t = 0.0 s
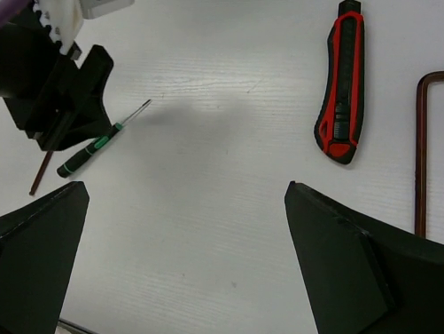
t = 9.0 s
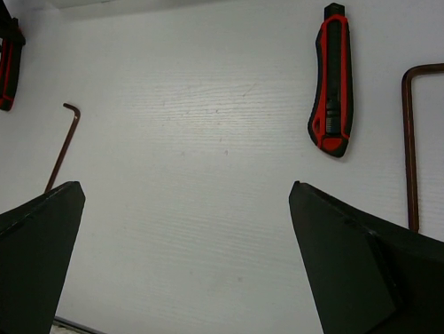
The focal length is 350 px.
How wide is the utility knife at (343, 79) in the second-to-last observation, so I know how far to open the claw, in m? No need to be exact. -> 0.03 meters
